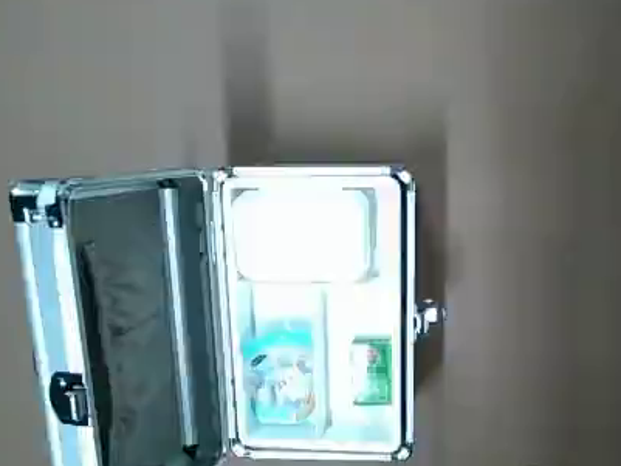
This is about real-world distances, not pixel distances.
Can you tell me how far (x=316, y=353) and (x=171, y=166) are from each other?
0.805ft

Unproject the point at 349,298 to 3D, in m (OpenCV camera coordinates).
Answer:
(0.034, 0.057, 0.520)

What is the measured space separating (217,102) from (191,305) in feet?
0.699

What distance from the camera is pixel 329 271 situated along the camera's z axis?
0.502m

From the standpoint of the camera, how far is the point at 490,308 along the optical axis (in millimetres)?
596

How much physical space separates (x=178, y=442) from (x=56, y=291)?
0.217m

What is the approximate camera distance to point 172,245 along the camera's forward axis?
1.629 feet

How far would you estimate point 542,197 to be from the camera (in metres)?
0.572

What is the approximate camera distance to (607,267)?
57.0 cm

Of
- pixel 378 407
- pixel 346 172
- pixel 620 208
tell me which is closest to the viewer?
pixel 346 172

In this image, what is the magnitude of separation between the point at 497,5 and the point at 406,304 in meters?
0.293

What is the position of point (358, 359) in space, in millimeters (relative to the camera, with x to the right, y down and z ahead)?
(43, 113, 527)

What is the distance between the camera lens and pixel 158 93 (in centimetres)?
62.1

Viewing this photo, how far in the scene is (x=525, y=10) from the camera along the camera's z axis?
0.553 meters

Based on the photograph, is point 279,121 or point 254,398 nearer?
point 254,398

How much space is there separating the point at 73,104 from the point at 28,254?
32.5 centimetres

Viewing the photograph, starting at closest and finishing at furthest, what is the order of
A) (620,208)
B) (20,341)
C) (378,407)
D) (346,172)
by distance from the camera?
1. (346,172)
2. (378,407)
3. (620,208)
4. (20,341)

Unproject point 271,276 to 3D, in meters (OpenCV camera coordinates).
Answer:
(-0.031, 0.037, 0.510)

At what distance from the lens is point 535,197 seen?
0.574 m

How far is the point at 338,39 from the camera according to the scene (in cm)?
58.5

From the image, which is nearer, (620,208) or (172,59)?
(620,208)

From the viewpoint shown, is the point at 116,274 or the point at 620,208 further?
the point at 620,208

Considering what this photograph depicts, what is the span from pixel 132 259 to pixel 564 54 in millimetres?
422
